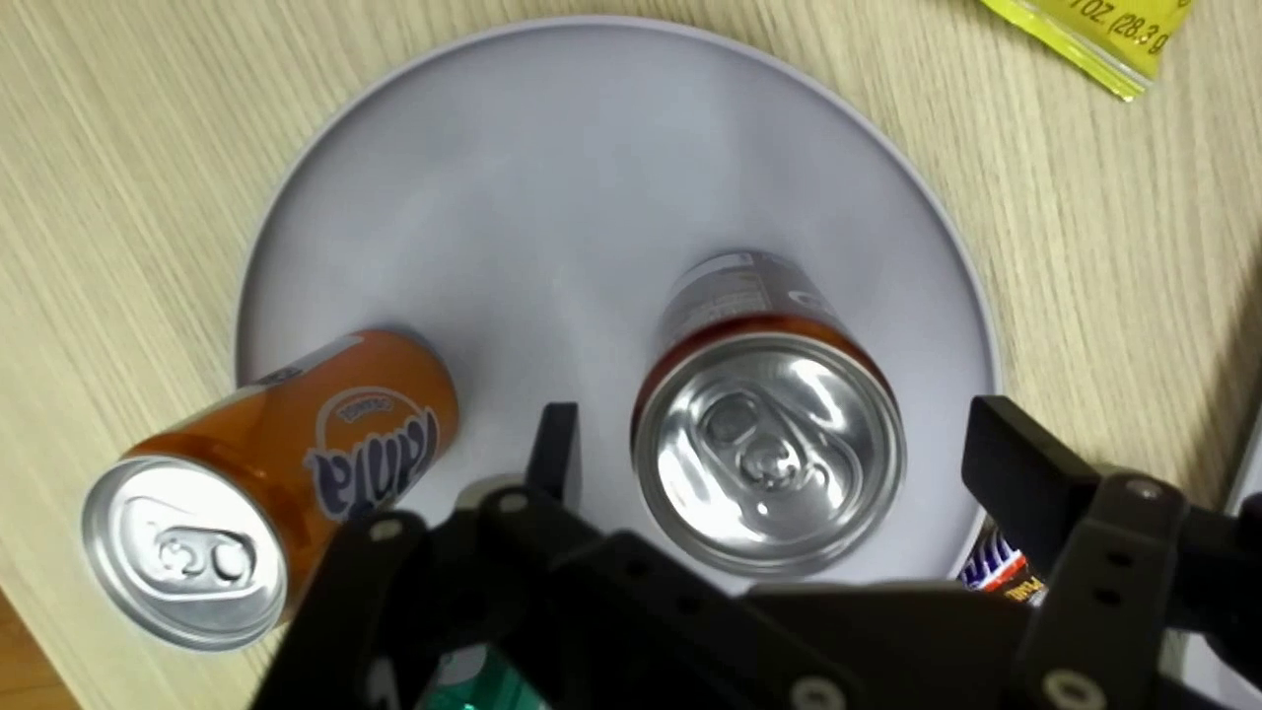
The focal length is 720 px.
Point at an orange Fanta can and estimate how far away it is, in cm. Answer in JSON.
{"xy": [325, 435], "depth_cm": 19.2}
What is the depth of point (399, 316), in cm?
25.6
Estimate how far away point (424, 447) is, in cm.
23.5
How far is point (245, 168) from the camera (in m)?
0.252
